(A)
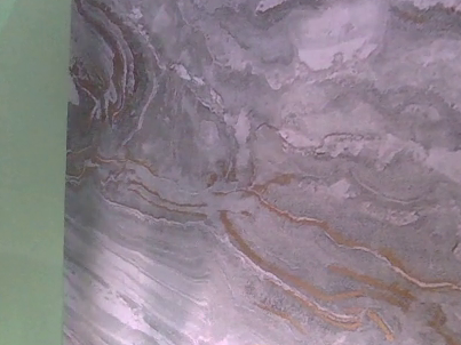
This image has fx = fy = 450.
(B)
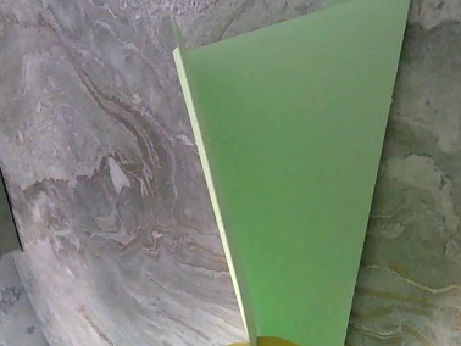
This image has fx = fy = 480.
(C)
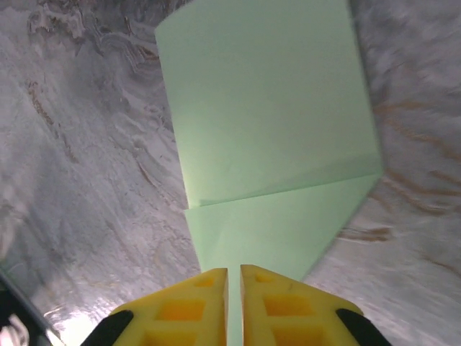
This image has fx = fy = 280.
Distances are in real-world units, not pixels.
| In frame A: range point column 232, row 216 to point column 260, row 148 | 0.023 m |
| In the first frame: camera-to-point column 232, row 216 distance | 0.136 m |
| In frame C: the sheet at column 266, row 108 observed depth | 0.142 m |
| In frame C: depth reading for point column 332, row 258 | 0.127 m |
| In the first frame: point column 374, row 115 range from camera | 0.106 m |
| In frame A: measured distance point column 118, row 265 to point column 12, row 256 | 0.041 m |
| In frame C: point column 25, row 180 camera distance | 0.292 m |
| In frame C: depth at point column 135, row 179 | 0.197 m |
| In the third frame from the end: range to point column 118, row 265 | 0.179 m |
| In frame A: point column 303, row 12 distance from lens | 0.118 m |
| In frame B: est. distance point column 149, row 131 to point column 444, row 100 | 0.125 m |
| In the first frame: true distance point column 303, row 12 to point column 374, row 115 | 0.034 m |
